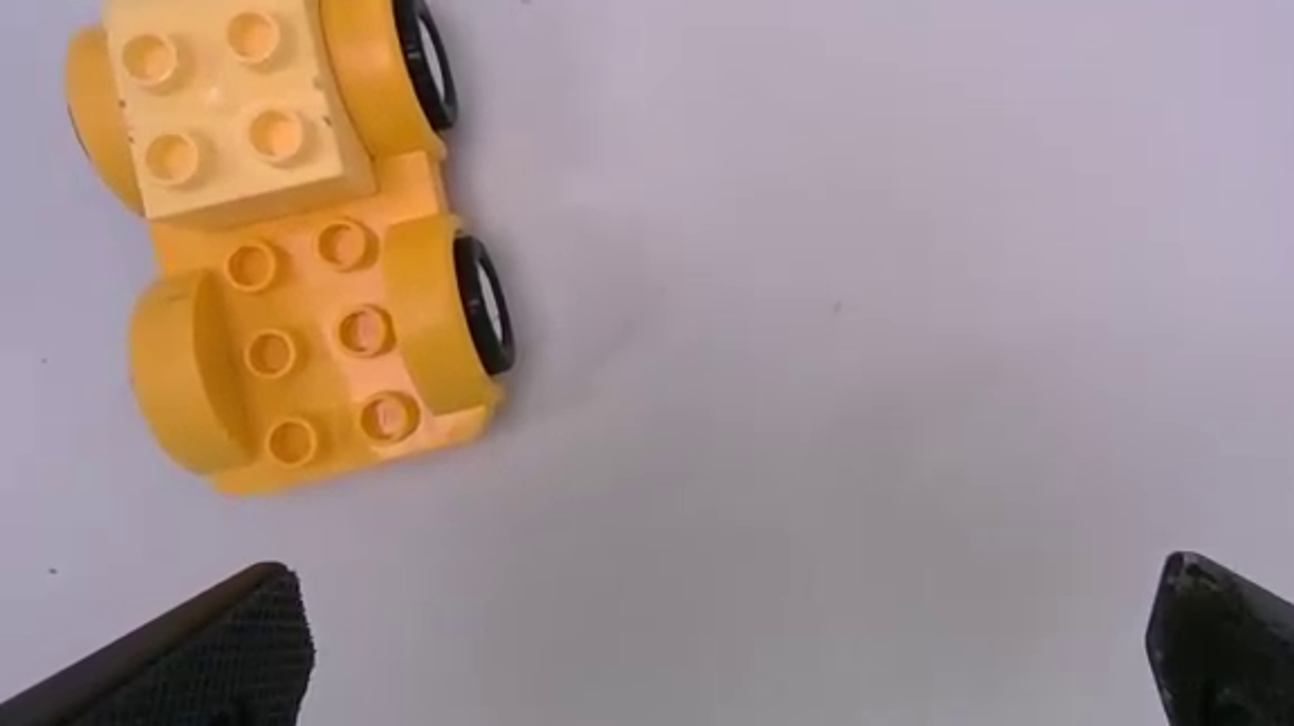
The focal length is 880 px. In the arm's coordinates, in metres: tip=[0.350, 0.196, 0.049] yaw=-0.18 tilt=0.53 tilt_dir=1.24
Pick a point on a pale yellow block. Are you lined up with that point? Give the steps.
Pale yellow block: pixel (236, 119)
Spot straight below the gripper: (692, 488)
Offset right in the image ≈ -0.074 m
Offset up in the image ≈ 0.066 m
Image right, in the arm's axes = (cos(yaw), sin(yaw)) = (cos(-0.18), sin(-0.18)) = (0.984, -0.179)
Image up, in the arm's axes = (-sin(yaw), cos(yaw)) = (0.179, 0.984)
Move = offset right · image right + offset up · image up = -0.074 · (0.984, -0.179) + 0.066 · (0.179, 0.984) = (-0.061, 0.078) m
Target = tip + move = (0.350, 0.196) + (-0.061, 0.078) = (0.289, 0.274) m
Length of the move = √((-0.061)² + 0.078²) = 0.099 m
Lined up (within 0.02 m)? 0.099 ≥ 0.02, so no
